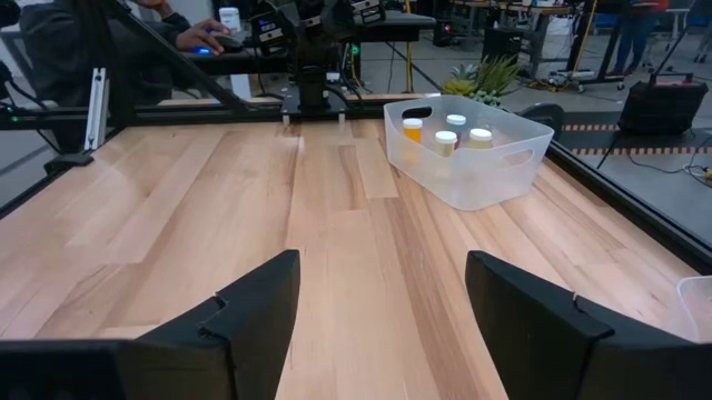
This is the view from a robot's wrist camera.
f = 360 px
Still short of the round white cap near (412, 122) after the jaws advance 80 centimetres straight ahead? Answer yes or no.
no
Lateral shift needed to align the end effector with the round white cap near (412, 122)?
I'd say 69 millimetres to the right.
